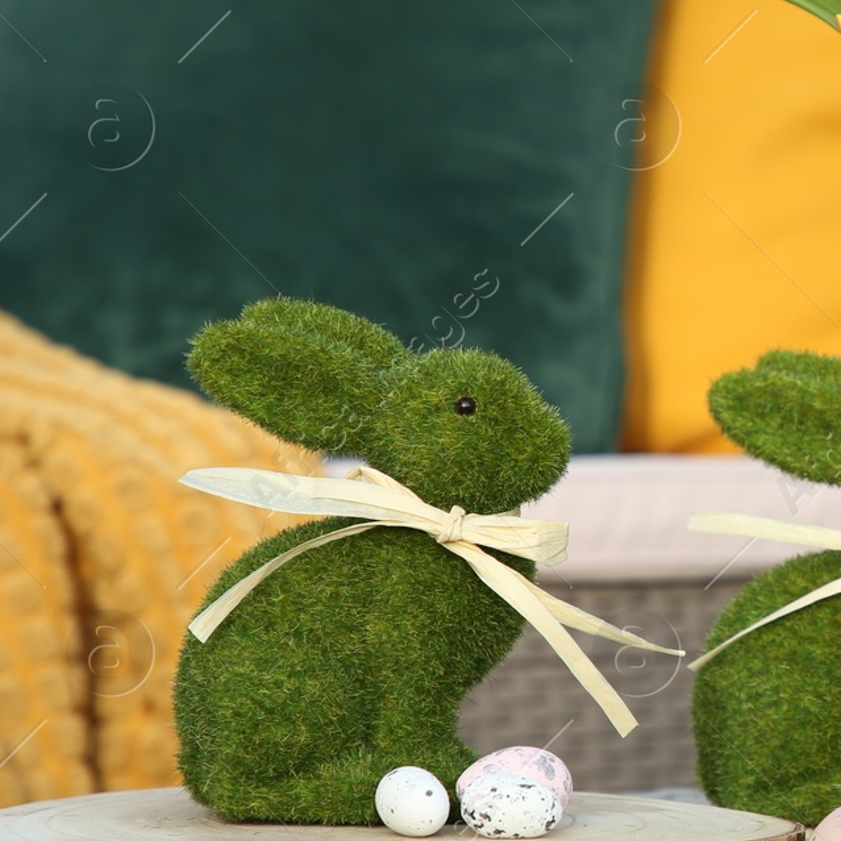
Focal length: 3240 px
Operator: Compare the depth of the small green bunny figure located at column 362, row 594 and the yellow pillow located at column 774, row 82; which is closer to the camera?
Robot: The small green bunny figure.
